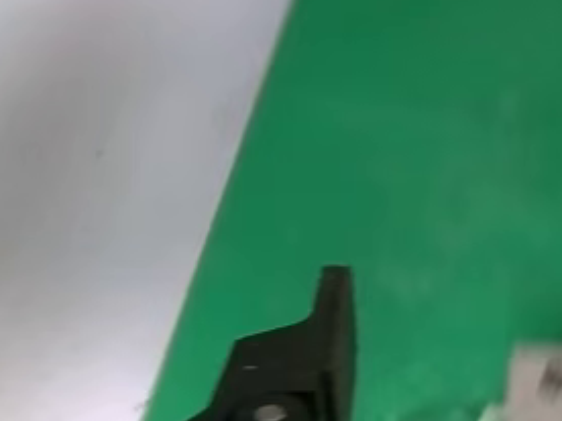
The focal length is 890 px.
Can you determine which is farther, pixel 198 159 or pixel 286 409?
pixel 198 159

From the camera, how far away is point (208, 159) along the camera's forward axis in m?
0.43

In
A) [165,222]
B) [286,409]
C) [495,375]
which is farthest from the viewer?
[165,222]

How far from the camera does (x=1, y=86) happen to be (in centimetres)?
49.3

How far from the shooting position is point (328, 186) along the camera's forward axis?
287 mm

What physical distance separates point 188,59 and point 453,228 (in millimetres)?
236

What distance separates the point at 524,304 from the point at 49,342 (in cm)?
23.1

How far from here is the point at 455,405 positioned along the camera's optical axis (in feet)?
0.79

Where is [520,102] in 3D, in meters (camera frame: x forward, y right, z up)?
(0.279, 0.077, 0.035)

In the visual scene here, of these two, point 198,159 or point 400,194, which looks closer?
point 400,194

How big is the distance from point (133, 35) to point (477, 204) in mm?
271

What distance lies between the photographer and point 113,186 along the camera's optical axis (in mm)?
437

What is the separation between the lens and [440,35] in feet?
0.99

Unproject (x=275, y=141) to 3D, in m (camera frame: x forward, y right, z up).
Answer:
(0.301, 0.000, 0.023)

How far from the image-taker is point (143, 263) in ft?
1.34

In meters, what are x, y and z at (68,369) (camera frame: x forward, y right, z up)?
(0.392, -0.089, -0.068)

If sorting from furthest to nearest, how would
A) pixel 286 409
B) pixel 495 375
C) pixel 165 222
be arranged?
pixel 165 222
pixel 495 375
pixel 286 409

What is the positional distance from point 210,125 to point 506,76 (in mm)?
186

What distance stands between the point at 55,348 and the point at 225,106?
0.14m

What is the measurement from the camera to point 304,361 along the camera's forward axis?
0.431 feet

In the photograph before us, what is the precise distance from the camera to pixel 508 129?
0.28 metres

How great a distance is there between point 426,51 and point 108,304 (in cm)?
18.7

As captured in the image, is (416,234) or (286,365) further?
(416,234)
